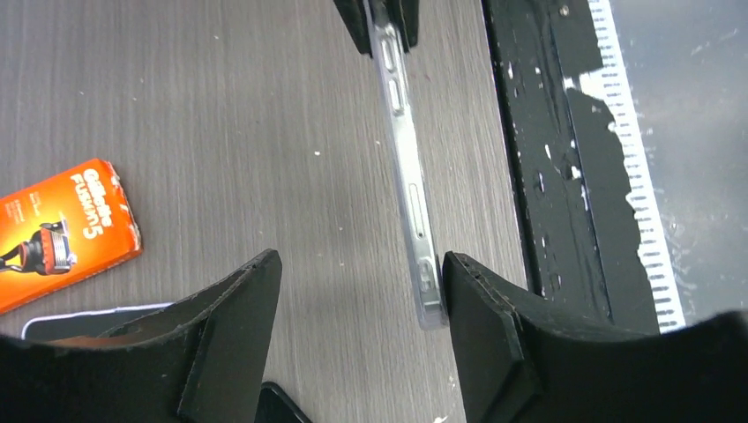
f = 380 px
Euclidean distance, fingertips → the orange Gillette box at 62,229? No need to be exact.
36 cm
